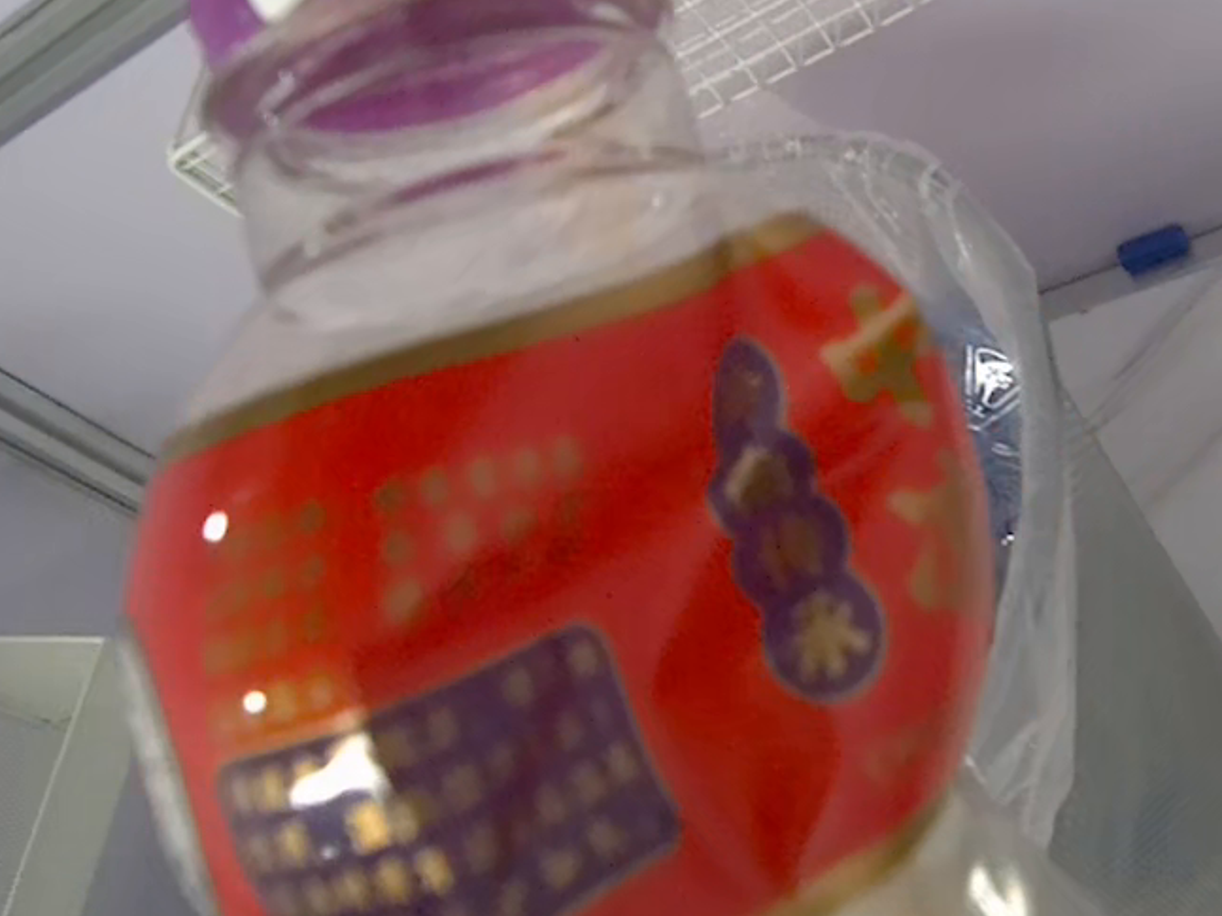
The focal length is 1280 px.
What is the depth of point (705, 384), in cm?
7.6
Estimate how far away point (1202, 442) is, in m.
0.590
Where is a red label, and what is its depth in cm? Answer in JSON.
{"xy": [552, 588], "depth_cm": 6.9}
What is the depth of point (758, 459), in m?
0.077
